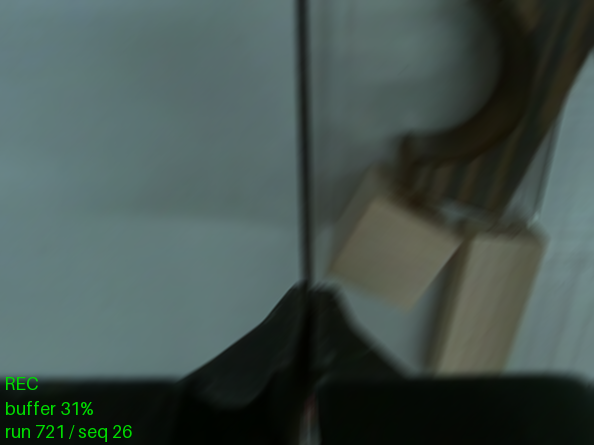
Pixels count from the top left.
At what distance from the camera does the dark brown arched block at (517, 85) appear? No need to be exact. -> approx. 128 millimetres
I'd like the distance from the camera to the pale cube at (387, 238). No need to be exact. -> approx. 139 millimetres
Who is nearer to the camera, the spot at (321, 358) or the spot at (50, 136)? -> the spot at (321, 358)
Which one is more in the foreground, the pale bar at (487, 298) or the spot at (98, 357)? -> the pale bar at (487, 298)
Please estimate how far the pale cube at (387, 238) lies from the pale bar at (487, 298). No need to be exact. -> approx. 47 millimetres
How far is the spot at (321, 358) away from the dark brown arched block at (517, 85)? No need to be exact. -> approx. 96 millimetres
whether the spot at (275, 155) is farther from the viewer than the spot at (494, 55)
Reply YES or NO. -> YES
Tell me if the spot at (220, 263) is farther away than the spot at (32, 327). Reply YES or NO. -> NO
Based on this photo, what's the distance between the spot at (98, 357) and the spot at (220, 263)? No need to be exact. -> approx. 87 millimetres
